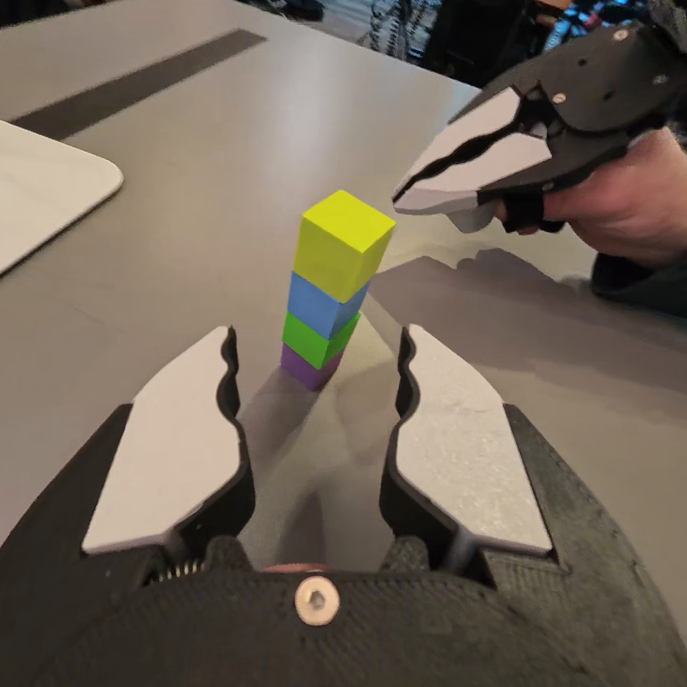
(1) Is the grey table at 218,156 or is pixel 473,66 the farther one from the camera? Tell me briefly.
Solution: Farther: pixel 473,66
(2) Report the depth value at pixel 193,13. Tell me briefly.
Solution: Roughly 0.515 metres from the viewpoint.
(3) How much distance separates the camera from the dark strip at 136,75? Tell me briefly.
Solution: Close to 0.365 metres.
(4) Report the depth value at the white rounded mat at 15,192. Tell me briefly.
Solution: Maybe 0.223 metres.
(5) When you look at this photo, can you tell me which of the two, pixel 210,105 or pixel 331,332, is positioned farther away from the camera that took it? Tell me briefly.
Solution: pixel 210,105
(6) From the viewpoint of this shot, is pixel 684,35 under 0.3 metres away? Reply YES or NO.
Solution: YES
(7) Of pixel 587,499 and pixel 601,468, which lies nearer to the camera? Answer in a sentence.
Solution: Pretty sure it's pixel 587,499.
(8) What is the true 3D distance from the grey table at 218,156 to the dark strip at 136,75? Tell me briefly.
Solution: About 0.165 metres, straight-line.
